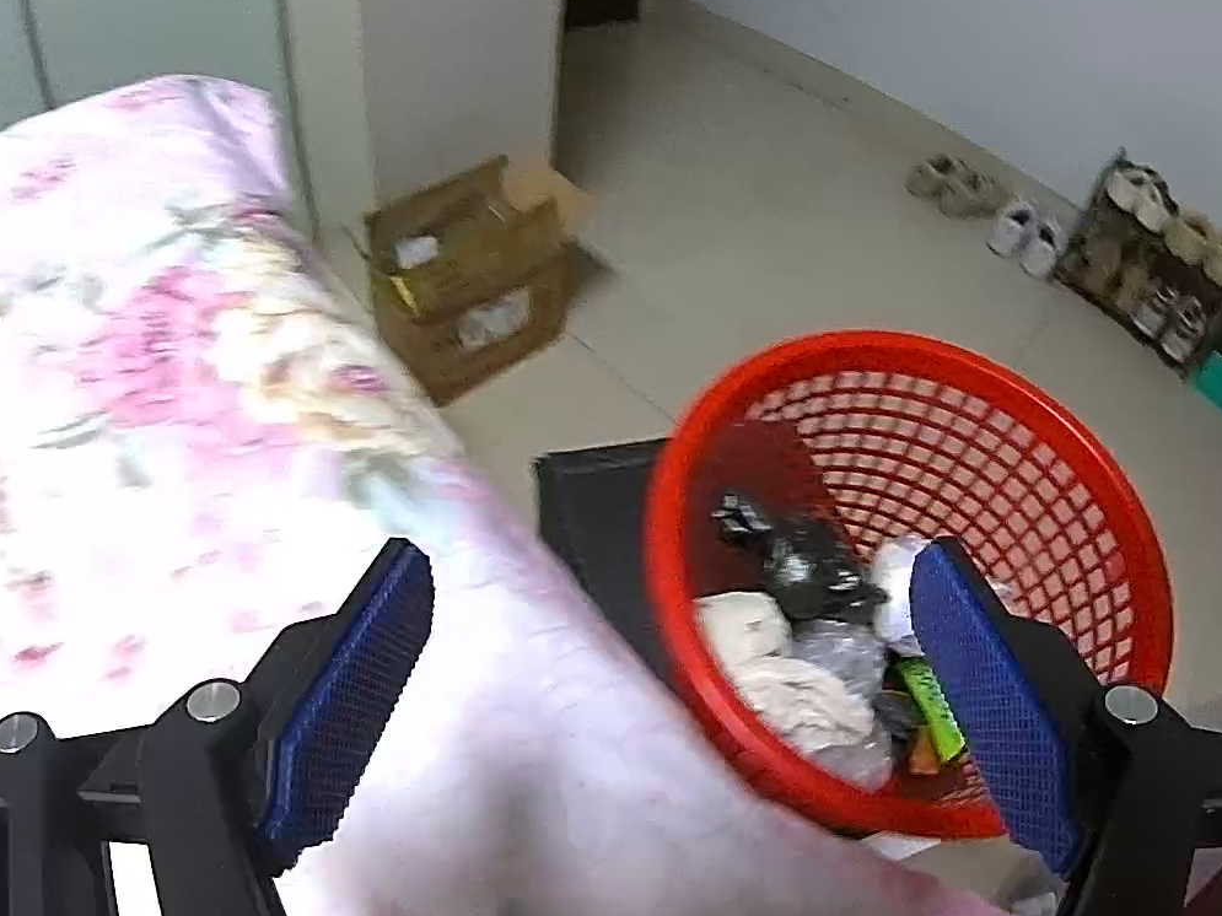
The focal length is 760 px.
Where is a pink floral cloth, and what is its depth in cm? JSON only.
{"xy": [68, 381], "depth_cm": 21.2}
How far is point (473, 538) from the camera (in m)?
0.212
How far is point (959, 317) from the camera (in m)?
1.415
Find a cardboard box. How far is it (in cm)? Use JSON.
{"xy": [470, 259], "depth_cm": 99.1}
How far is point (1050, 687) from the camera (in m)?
0.074
